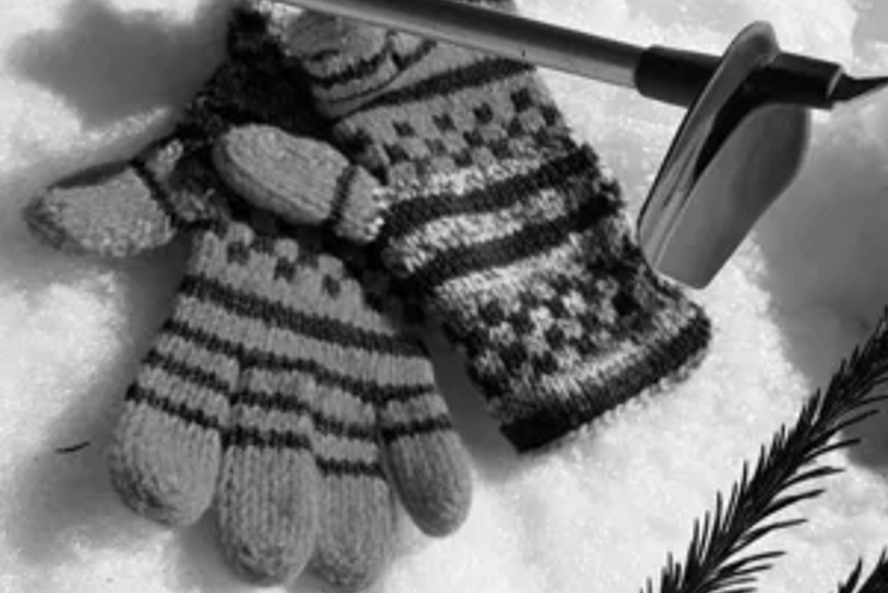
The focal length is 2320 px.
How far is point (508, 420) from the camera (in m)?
0.977
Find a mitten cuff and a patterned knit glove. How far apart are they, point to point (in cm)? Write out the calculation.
Mitten cuff: at (606, 379), depth ≈ 100.2 cm
Patterned knit glove: at (264, 352), depth ≈ 94.9 cm
Difference in the image plane ≈ 14.0 cm
Depth difference = 100.2 - 94.9 = 5.3 cm
Straight-line distance = √(difference in the image plane² + depth difference²) = √(14.0² + 5.3²) = 15.0 cm
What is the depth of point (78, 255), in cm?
95.4
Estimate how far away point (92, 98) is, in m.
1.019
